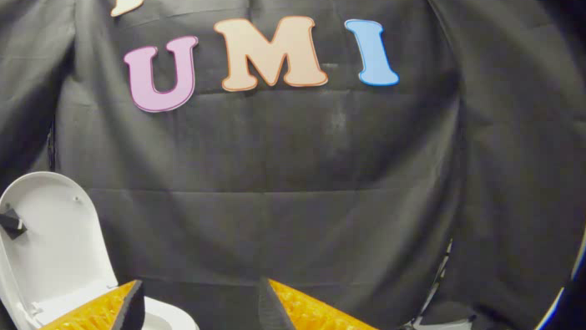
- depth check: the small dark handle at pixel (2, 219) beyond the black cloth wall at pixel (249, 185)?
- No.
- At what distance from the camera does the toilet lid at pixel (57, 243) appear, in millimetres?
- 414 mm.
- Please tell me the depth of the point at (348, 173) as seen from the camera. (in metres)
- 0.846 m.
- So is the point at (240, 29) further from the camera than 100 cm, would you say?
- No.
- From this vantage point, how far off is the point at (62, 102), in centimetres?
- 77.8 cm.
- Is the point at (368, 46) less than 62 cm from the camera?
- No.
